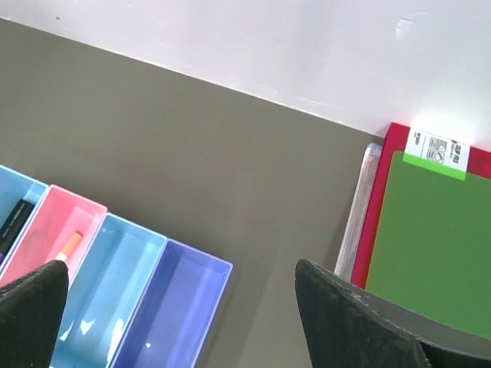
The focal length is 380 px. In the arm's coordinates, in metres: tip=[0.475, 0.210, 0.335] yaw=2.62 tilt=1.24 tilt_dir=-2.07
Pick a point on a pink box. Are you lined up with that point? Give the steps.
Pink box: at (64, 214)
Where the gripper would land if lowered vertically: (198, 330)
Error right in the image ≈ -0.165 m
Error up in the image ≈ 0.137 m
Image right, in the arm's axes = (cos(yaw), sin(yaw)) = (cos(2.62), sin(2.62)) = (-0.867, 0.498)
Image up, in the arm's axes = (-sin(yaw), cos(yaw)) = (-0.498, -0.867)
Move = error right · image right + error up · image up = -0.165 · (-0.867, 0.498) + 0.137 · (-0.498, -0.867) = (0.075, -0.201) m
New position = tip + move = (0.475, 0.210) + (0.075, -0.201) = (0.550, 0.009) m
Distance to move = √(0.075² + (-0.201)²) = 0.215 m
Lined up (within 0.02 m)? 0.215 ≥ 0.02, so no
